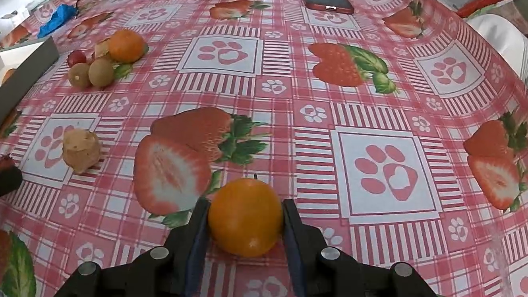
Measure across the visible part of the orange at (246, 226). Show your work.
Physical span ~ 3.5 cm
Opposite edges: (240, 178), (250, 258)
Apparent span = sqrt((250 - 240)**2 + (258 - 178)**2) = 81 px
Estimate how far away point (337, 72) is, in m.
0.206
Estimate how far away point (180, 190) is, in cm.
13.5
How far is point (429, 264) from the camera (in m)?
0.099
